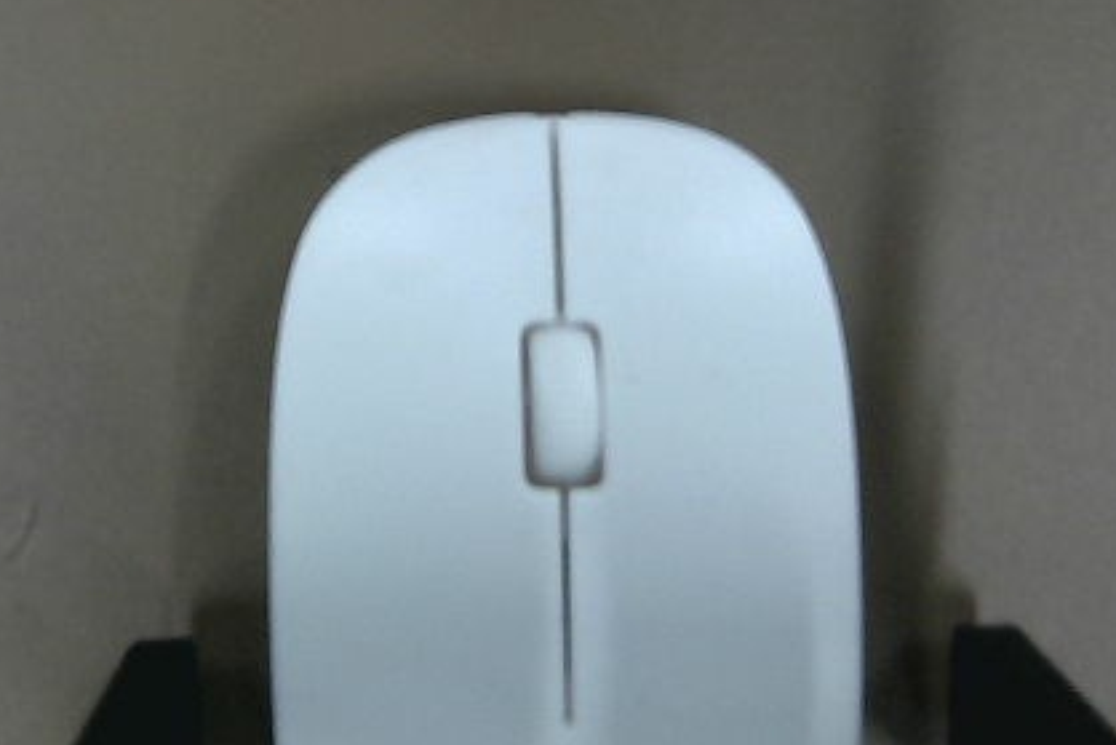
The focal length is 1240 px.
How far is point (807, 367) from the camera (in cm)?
11.9
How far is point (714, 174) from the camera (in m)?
0.120
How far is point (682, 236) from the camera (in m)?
0.119
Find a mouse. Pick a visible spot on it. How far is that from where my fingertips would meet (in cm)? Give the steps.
Where the fingertips would meet: at (567, 664), depth: about 16.0 cm
Mouse: at (567, 527), depth: about 11.6 cm
Forward = object depth - fingertip depth = 11.6 - 16.0 = -4.4 cm
Right of the fingertips: about -0.3 cm
Down from the fingertips: about -2.9 cm
Straight-line distance = sqrt(forward^2 + right^2 + down^2) = sqrt((-4.4)^2 + (-0.3)^2 + (-2.9)^2) = 5.3 cm
